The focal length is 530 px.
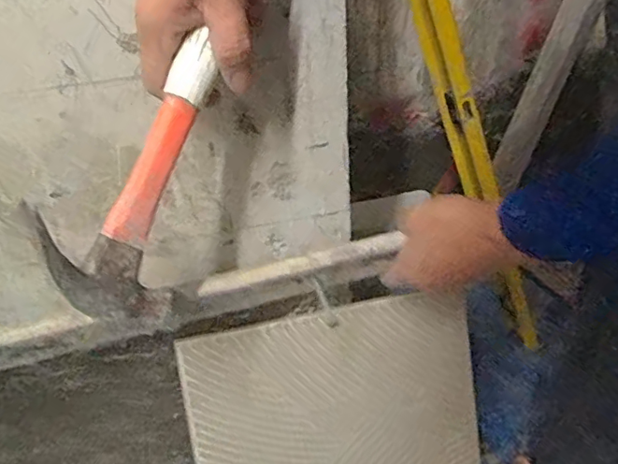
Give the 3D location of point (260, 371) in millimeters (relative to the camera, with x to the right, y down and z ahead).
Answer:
(-51, 137, 530)

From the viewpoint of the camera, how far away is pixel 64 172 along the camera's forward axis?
0.406m

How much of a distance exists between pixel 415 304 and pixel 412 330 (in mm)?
28

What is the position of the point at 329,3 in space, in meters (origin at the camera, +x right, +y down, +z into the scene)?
(0.015, -0.178, 0.400)

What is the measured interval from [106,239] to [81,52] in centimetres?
15.8

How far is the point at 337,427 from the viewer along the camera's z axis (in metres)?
0.560

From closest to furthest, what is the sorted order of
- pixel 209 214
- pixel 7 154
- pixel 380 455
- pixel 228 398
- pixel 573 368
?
pixel 7 154
pixel 209 214
pixel 228 398
pixel 380 455
pixel 573 368

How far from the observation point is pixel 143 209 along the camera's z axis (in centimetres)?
31.2

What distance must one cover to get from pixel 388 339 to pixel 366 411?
0.078 m

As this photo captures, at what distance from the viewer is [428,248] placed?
439mm

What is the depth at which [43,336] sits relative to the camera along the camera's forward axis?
1.275 ft

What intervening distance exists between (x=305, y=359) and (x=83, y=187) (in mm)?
274

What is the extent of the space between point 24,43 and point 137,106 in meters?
0.091

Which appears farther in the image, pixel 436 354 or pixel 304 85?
pixel 436 354

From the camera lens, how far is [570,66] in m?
0.941

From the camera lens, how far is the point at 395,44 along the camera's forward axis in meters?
0.944

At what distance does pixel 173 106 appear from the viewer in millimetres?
316

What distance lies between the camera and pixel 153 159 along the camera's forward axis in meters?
0.314

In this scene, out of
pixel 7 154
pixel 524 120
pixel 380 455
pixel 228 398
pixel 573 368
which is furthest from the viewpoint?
pixel 524 120

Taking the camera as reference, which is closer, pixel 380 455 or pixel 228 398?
pixel 228 398

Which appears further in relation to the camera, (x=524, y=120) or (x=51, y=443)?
(x=524, y=120)

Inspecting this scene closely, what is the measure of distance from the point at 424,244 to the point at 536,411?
411 millimetres

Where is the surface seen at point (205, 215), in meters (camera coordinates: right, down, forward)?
(-0.093, -0.015, 0.459)
